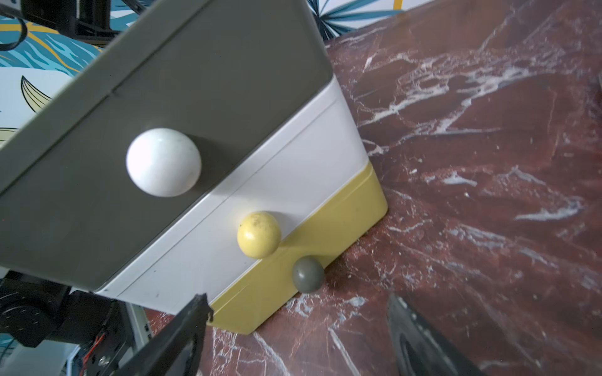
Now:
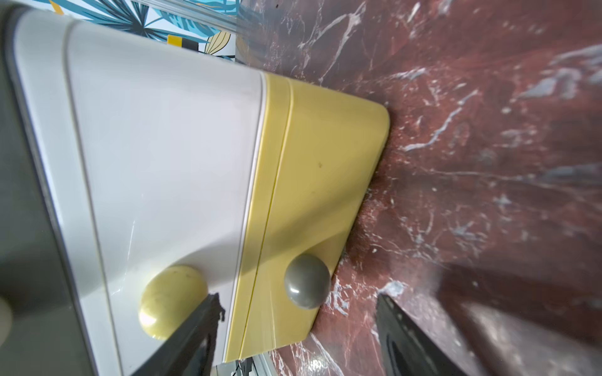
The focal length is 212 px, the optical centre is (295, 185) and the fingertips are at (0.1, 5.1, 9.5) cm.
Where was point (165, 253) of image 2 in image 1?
[267, 202]
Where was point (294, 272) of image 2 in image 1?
[306, 263]
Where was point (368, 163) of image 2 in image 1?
[369, 225]
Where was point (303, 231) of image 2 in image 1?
[322, 241]
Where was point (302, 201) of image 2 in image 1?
[336, 222]
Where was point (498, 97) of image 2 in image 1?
[438, 227]
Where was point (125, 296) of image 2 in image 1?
[225, 211]
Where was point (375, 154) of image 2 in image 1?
[373, 222]
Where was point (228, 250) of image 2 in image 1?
[290, 224]
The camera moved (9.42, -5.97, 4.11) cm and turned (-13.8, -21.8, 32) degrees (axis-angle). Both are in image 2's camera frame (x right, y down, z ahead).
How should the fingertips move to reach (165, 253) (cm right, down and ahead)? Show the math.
Same point in image 1: (267, 202)
Lens distortion: small
Corrected for the turn = (267, 202) rotated by (13.8, 21.8, -32) degrees = (344, 142)
Shift in x = 344 - 165 = 179 px
Pixels from centre = 344 - 295 = 49 px
Depth = (focal length * move right - pixels from centre * move ahead) / shift = (212 * 9.42 - 49 * 4.11) / 179 = (1997.04 - 201.39) / 179 = 1795.65 / 179 = 10.0 cm
Right of the camera ~ -6.2 cm
Down from the camera ~ 3.1 cm
From the fingertips = (right, down, depth) - fingertips = (-6.2, 3.1, 10.0) - (0.1, 5.1, 9.5) = (-6.3, -2.0, 0.5) cm
Between the fingers? no
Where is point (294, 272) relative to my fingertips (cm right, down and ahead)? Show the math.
Same point in image 1: (306, 263)
Lens distortion: small
Corrected for the turn = (306, 263) rotated by (13.8, 21.8, -32) degrees = (416, 175)
Shift in x = 416 - 294 = 122 px
Pixels from centre = 416 - 295 = 121 px
Depth = (focal length * move right - pixels from centre * move ahead) / shift = (212 * 9.42 - 121 * 4.11) / 122 = (1997.04 - 497.31) / 122 = 1499.73 / 122 = 12.3 cm
Right of the camera ~ -0.1 cm
Down from the camera ~ 4.7 cm
From the fingertips = (right, down, depth) - fingertips = (-0.1, 4.7, 12.3) - (0.1, 5.1, 9.5) = (-0.2, -0.4, 2.8) cm
Between the fingers? no
